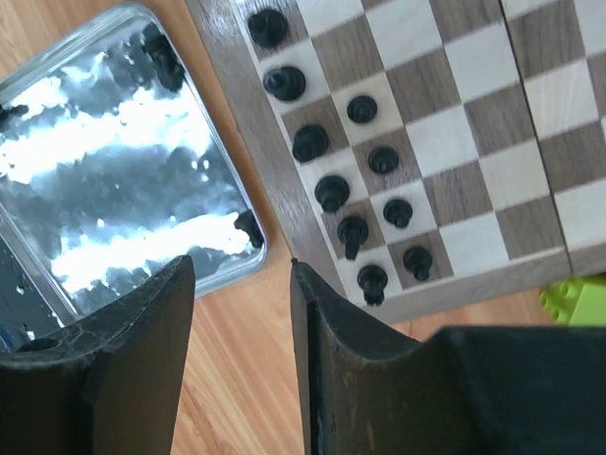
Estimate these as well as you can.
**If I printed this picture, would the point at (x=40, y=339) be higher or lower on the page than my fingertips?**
Lower

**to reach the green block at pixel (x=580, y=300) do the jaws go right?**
Yes

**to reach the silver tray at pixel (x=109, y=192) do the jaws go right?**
No

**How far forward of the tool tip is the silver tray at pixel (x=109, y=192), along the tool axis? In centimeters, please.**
About 11.9 centimeters

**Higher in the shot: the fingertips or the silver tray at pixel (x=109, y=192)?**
The silver tray at pixel (x=109, y=192)

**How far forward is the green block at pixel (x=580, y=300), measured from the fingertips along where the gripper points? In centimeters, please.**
About 2.9 centimeters

